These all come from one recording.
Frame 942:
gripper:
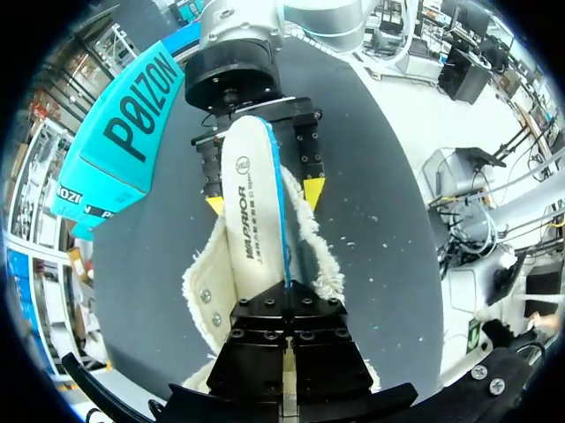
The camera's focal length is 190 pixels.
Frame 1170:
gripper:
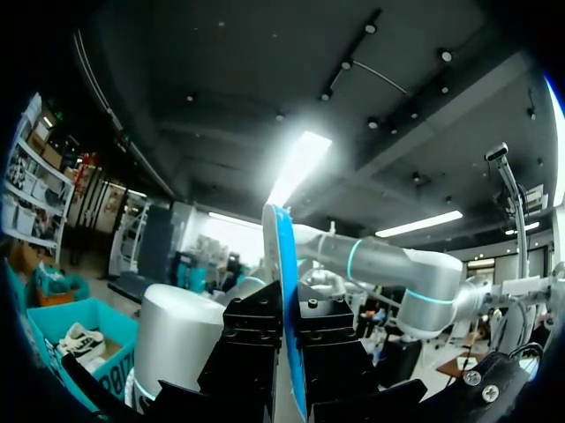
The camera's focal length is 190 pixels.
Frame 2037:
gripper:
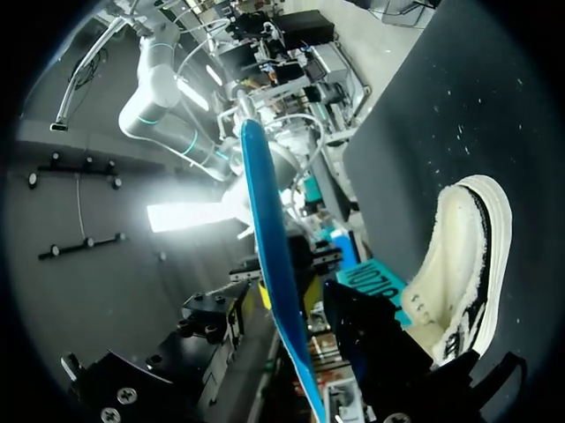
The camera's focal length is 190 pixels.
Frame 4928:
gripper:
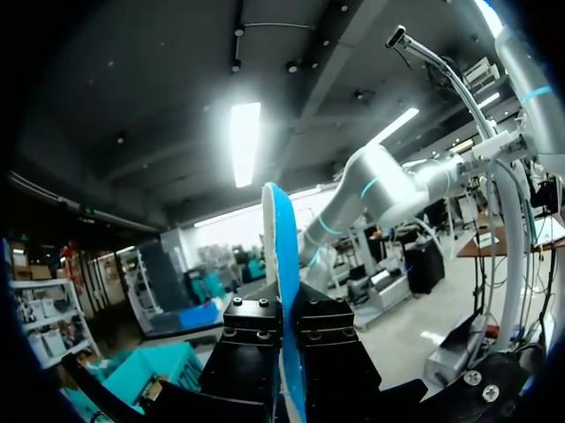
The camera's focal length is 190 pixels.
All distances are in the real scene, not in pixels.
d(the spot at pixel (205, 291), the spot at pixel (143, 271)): 276.6 cm
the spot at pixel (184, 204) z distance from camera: 511.2 cm
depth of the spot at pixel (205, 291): 171.6 cm
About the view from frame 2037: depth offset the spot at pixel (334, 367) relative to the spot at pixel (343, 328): 202.9 cm
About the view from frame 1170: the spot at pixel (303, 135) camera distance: 147.0 cm
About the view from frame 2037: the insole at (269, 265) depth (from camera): 8.7 cm
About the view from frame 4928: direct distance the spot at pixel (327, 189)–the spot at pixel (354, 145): 156.9 cm
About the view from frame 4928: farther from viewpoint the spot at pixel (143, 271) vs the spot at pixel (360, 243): The spot at pixel (143, 271)
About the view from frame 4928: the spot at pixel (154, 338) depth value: 98.5 cm
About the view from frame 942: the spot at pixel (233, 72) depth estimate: 8.7 cm
